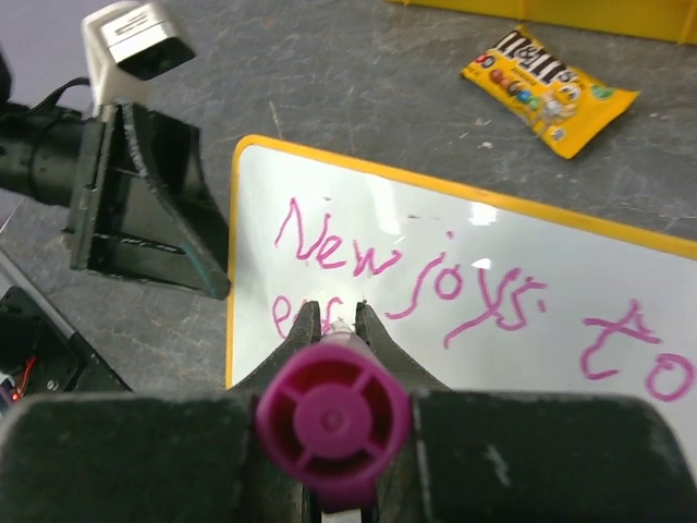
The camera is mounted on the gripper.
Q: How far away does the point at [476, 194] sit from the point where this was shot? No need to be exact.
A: The z-distance from the camera to the point at [476, 194] is 19 centimetres.
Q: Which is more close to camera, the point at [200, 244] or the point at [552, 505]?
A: Of the point at [200, 244] and the point at [552, 505], the one in front from the camera's view is the point at [552, 505].
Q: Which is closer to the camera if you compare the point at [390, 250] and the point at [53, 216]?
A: For the point at [390, 250] versus the point at [53, 216], closer to the camera is the point at [390, 250].
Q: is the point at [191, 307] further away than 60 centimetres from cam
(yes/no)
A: No
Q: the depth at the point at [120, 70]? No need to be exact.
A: The point at [120, 70] has a depth from the camera of 25 centimetres.
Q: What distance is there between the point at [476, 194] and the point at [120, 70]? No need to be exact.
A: A string stretched from the point at [476, 194] to the point at [120, 70] would measure 22 centimetres.
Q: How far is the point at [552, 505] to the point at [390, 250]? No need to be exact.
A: The distance of the point at [552, 505] from the point at [390, 250] is about 18 centimetres.
